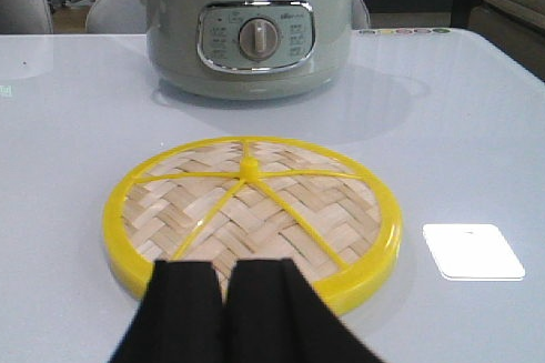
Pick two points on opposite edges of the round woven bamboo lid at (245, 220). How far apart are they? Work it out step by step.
Physical size ≈ 21.3 cm
Endpoints: (105, 208), (399, 234)
Size in pixels = √((399 − 105)² + (234 − 208)²) = 295 px
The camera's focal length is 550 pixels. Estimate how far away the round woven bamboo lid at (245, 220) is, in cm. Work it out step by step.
Distance = focal length × physical size / size in pixels = 550 × 21.3 / 295 = 39.7 cm
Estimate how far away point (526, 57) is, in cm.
136.2
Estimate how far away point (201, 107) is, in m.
0.61
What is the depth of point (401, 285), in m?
0.36
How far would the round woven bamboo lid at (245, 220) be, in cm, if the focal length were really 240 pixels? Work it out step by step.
Distance = focal length × physical size / size in pixels = 240 × 21.3 / 295 = 17.3 cm
